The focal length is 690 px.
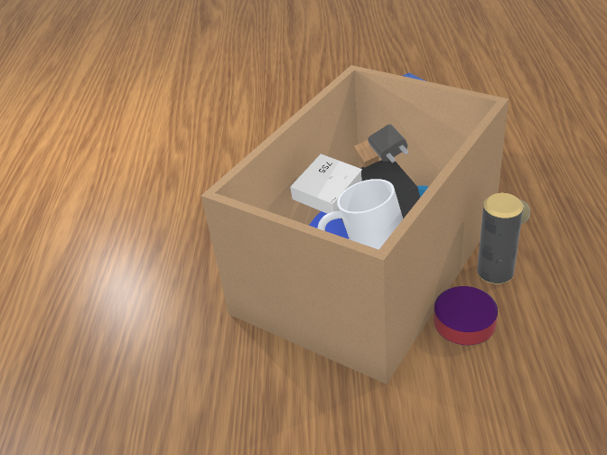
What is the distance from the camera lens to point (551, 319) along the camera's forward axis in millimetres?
957

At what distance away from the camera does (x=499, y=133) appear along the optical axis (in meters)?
1.000

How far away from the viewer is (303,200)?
993mm

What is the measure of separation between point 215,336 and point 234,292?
7.1 centimetres

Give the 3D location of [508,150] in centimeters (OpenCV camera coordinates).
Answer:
(37.7, -14.2, 127.1)

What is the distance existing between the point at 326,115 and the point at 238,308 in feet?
1.061

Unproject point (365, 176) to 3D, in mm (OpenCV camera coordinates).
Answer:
(92, -76, 1029)

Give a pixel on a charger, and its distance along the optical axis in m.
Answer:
(387, 143), 1.008 m

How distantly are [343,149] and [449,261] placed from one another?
28.2 centimetres

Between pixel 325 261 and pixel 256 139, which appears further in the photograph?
pixel 256 139

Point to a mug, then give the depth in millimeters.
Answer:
(369, 221), 859 millimeters

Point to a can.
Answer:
(465,315)

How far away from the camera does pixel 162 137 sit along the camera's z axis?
141.3cm

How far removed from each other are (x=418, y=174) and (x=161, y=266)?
0.447 meters

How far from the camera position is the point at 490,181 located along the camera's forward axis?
103.7 cm

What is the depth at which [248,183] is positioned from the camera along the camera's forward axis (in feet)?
3.084

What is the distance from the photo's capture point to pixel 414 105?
107.3 cm

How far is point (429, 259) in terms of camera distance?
2.944 feet

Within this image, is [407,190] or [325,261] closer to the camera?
[325,261]

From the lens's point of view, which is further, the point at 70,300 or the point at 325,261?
the point at 70,300
